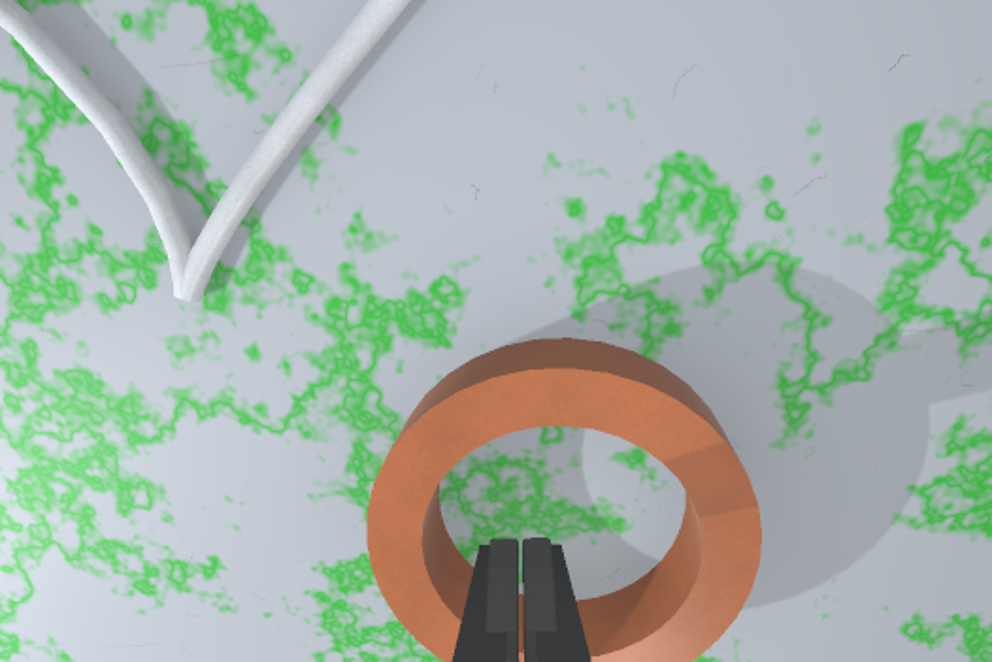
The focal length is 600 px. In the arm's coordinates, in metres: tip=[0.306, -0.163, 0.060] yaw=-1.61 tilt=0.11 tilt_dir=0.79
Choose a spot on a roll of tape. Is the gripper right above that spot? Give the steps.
Roll of tape: pixel (600, 398)
Spot straight below the gripper: (528, 486)
Error right in the image ≈ 0.018 m
Error up in the image ≈ 0.041 m
Image right, in the arm's axes = (cos(yaw), sin(yaw)) = (cos(-1.61), sin(-1.61)) = (-0.039, -0.999)
Image up, in the arm's axes = (-sin(yaw), cos(yaw)) = (0.999, -0.039)
Move = error right * image right + error up * image up = 0.018 * (-0.039, -0.999) + 0.041 * (0.999, -0.039) = (0.040, -0.020) m
New position = tip + move = (0.306, -0.163) + (0.040, -0.020) = (0.346, -0.183) m
Distance to move = sqrt(0.040^2 + (-0.020)^2) = 0.045 m
Lined up (within 0.02 m)? 0.045 >= 0.02, so no
